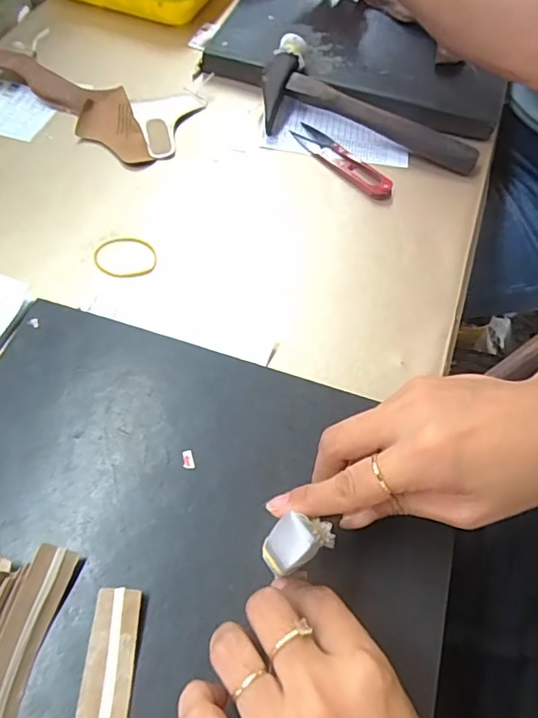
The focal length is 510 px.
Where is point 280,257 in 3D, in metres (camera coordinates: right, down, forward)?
(0.010, -0.083, 0.419)

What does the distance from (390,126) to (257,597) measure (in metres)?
0.422

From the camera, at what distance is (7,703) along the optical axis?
23.9 cm

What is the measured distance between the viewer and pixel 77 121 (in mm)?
477

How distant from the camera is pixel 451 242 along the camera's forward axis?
0.436 meters

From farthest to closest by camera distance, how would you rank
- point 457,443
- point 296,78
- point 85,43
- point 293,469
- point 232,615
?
1. point 85,43
2. point 296,78
3. point 293,469
4. point 232,615
5. point 457,443

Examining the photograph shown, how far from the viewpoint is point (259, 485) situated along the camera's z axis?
1.000ft

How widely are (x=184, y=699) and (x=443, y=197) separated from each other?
0.431 m

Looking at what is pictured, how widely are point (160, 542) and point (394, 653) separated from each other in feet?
0.447

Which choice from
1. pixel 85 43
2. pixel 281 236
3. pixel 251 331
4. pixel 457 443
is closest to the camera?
pixel 457 443

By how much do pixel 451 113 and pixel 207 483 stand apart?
418mm

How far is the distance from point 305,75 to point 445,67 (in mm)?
146

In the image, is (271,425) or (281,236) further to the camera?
(281,236)

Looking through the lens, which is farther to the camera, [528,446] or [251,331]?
[251,331]

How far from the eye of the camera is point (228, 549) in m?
0.287

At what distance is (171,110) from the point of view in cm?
49.3

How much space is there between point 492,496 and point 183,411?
18.5 cm

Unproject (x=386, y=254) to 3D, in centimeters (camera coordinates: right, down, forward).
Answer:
(9.8, -8.7, 42.8)

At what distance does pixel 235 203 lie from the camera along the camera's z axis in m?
0.453

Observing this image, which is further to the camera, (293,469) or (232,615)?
(293,469)

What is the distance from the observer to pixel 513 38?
1.354ft

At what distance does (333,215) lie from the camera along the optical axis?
445 mm

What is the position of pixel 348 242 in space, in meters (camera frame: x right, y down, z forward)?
(0.066, -0.097, 0.430)
